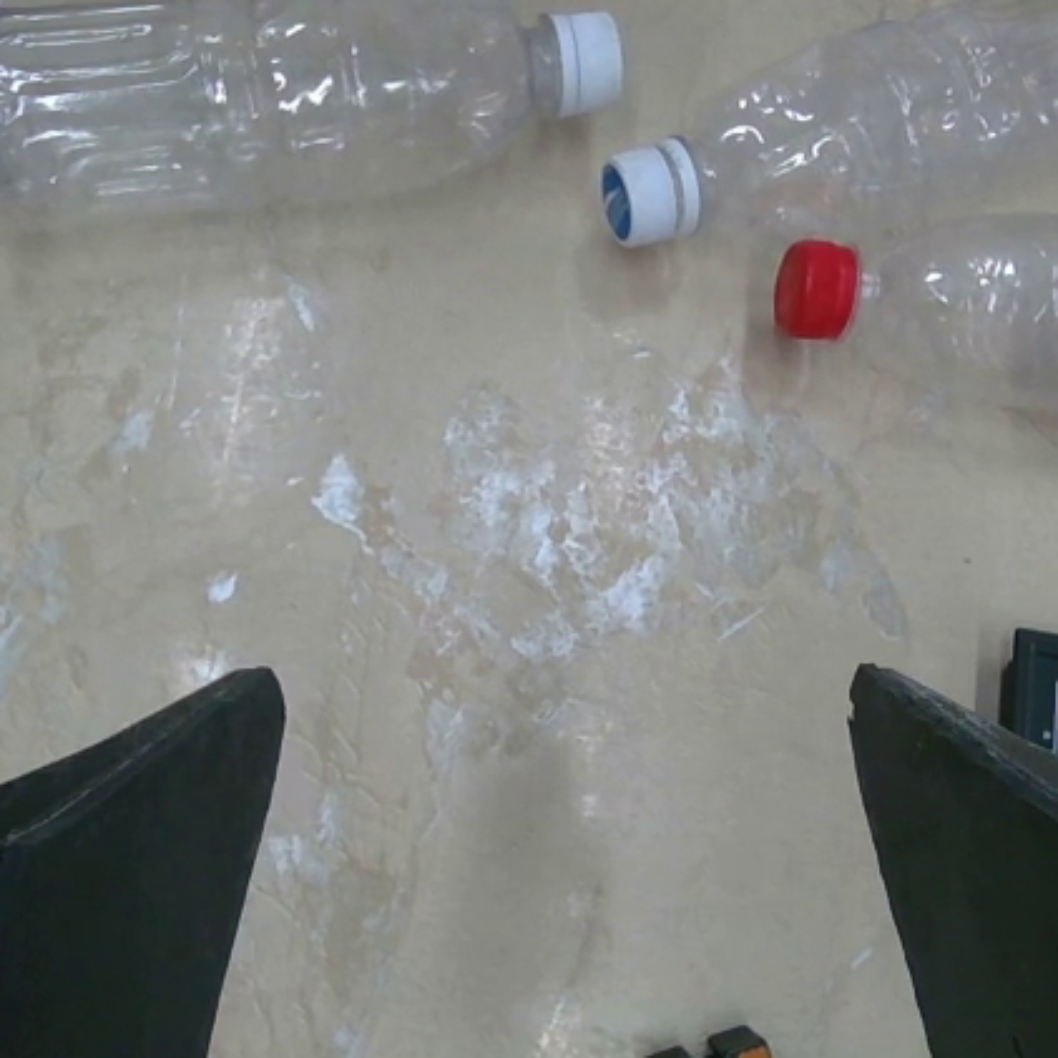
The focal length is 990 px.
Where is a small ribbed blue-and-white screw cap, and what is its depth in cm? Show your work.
Position in the image: (649, 197)
Edge pixels: (604, 208), (696, 180)
Apparent size = sqrt((696 - 604)^2 + (208 - 180)^2) = 96 px
Actual size: about 3.1 cm
Distance from the camera = focal length * actual size / apparent size = 990 * 3.1 / 96 = 32.0 cm
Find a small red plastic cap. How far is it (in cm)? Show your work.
Position in the image: (815, 287)
Edge pixels: (818, 242), (818, 340)
Apparent size = 340 - 242 = 98 px
Actual size: about 3.1 cm
Distance from the camera = focal length * actual size / apparent size = 990 * 3.1 / 98 = 31.3 cm
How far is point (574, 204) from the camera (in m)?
0.357
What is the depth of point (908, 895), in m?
0.127
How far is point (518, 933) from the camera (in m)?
0.305
